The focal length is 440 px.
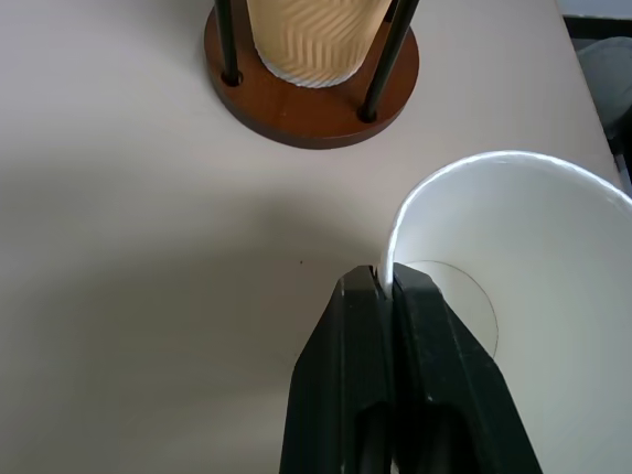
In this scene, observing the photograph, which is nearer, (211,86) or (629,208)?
(629,208)

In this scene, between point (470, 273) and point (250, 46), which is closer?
point (470, 273)

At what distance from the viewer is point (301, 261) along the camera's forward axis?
0.633 feet

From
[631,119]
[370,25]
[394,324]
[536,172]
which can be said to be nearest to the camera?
[394,324]

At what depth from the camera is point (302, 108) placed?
207 mm

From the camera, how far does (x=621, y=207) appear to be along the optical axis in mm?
94

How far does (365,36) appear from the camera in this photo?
7.36 inches

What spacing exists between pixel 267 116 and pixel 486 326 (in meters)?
0.131

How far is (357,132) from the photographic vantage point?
0.206 m

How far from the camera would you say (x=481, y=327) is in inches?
6.24

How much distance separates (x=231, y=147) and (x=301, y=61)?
51 mm

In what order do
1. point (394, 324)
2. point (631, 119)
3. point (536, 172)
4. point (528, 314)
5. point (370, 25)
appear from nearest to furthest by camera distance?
point (394, 324)
point (536, 172)
point (528, 314)
point (370, 25)
point (631, 119)

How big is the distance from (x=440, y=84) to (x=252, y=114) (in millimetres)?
104

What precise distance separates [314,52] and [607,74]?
36.7cm

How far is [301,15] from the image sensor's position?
16.4cm

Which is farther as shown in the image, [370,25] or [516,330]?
[370,25]

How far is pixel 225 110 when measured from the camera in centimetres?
21.2

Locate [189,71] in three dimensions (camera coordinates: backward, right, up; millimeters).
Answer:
(-216, -62, 81)

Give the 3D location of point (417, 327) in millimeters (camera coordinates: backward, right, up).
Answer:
(-68, 16, -14)

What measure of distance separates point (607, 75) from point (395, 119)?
32.0 centimetres

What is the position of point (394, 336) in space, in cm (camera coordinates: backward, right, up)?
(-7.3, 1.3, -1.7)

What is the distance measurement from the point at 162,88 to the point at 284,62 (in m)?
0.062

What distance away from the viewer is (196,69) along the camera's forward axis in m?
0.216
